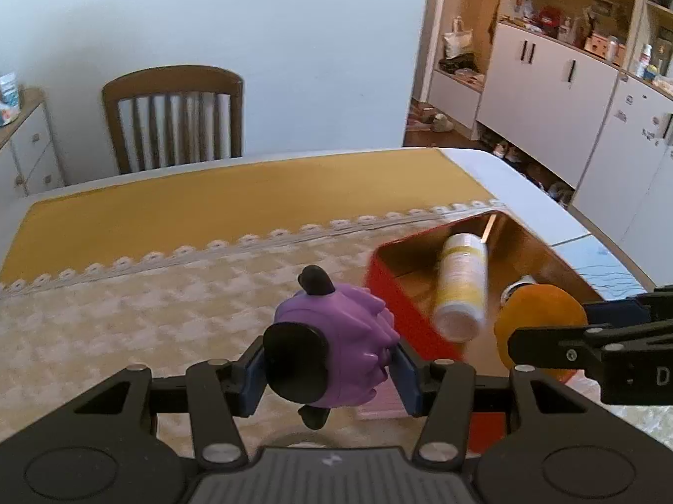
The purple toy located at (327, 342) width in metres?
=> 0.045 m.
